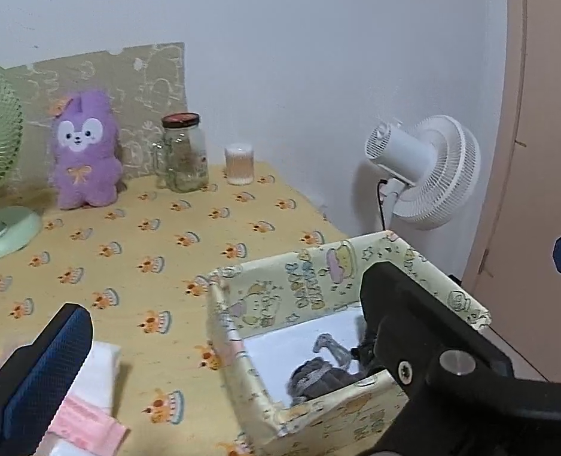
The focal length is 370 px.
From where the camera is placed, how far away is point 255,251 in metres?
0.52

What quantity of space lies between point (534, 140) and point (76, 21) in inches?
51.55

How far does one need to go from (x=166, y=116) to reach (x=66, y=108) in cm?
20.0

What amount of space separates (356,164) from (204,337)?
0.72m

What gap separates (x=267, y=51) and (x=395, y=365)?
0.78 meters

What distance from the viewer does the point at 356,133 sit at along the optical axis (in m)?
0.93

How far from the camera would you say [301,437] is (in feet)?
0.69

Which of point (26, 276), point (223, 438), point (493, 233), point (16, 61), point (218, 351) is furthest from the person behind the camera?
point (493, 233)

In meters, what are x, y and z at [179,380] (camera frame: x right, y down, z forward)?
(-0.093, 0.147, 0.322)

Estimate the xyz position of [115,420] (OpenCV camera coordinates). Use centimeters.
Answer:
(-12.9, 16.0, 25.0)

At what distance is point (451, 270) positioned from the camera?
4.667 feet

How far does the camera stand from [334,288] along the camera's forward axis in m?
0.37

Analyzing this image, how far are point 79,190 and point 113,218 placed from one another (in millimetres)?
95

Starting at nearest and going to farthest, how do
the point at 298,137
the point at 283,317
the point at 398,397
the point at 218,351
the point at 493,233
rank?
the point at 398,397 → the point at 218,351 → the point at 283,317 → the point at 298,137 → the point at 493,233

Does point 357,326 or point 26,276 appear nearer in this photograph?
point 357,326

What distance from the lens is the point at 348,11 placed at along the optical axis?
2.496 feet

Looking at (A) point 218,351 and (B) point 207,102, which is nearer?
(A) point 218,351

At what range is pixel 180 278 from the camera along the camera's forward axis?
0.46 m

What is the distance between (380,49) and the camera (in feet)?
2.76

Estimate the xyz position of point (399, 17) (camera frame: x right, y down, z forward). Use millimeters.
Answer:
(327, -540, 817)

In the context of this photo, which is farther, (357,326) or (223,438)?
(357,326)

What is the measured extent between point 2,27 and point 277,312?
2.340 feet

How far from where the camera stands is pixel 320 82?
82.1 centimetres
